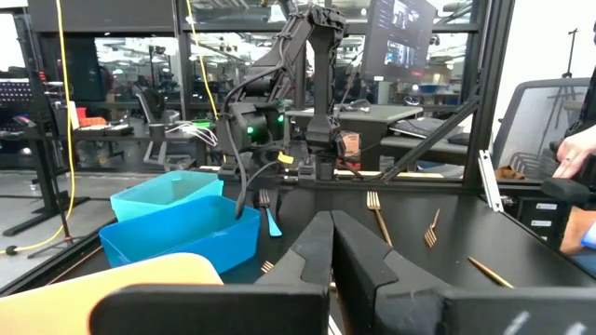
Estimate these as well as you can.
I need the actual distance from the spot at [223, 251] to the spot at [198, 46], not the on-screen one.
~350.9 cm

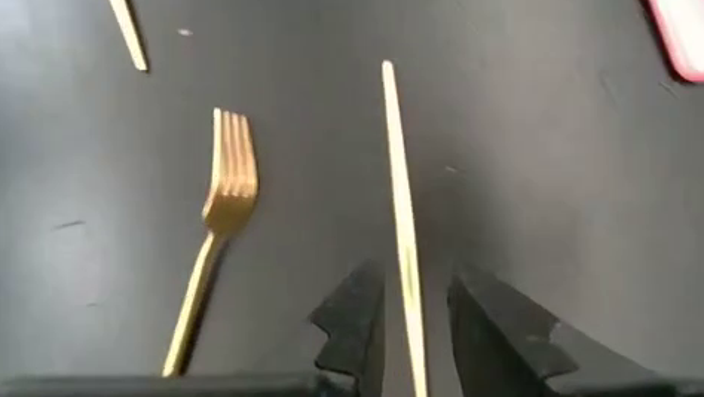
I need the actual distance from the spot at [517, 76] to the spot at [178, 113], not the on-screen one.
~14.9 cm

